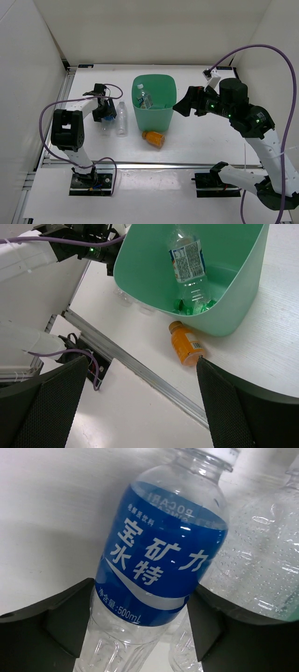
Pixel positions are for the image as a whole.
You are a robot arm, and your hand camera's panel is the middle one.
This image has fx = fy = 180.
left or right for the white-blue label at column 189, row 264

Right

how much to nudge the hand left or right for the orange bottle at column 187, row 346
(in mm)

Right: 94 mm

How far apart sideways are the gripper tips and the green bottle at column 186, row 307, and in what direction? (in mm)

Right: 94 mm

Advance the TCP 200 mm along its approach direction: would it remain short of the green bottle at column 186, row 307? (Y/N)

Y

